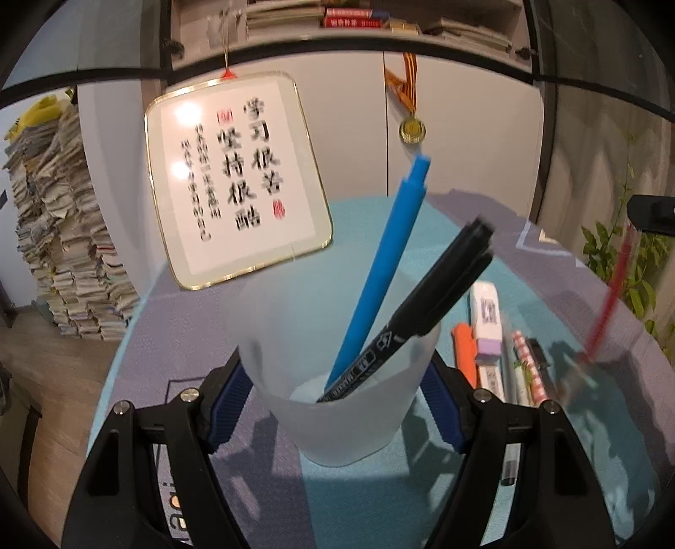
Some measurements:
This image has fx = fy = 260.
Tell me if the framed calligraphy plaque @ [236, 177] is beyond 12 cm from the camera. Write 1 for yes and 0 for no.
1
Tell me if the black marker @ [426, 304] is beyond 10 cm from the camera. Write 1 for yes and 0 for no.
0
Tell me if the frosted translucent cup @ [344, 428] is beyond 20 cm from the camera. Write 1 for yes and 0 for no.
0
Tell me if the spot at [457, 340] is beyond 7.8 cm from the camera. Write 1 for yes and 0 for no.
1
Tell me if the red checked pen @ [529, 362] is beyond 30 cm from the camera. Write 1 for yes and 0 for no.
0
Tell me if the orange pen @ [464, 350] is beyond 10 cm from the camera. Write 1 for yes and 0 for no.
1
From where this photo was taken, how far away is the blue pen @ [387, 257]? Measure in centimeters. Digits only.
7.9
How far apart are the spot at [327, 218] and the framed calligraphy plaque @ [236, 177] in real space, point to point? Measure in centimeters. Digits only.
11.8
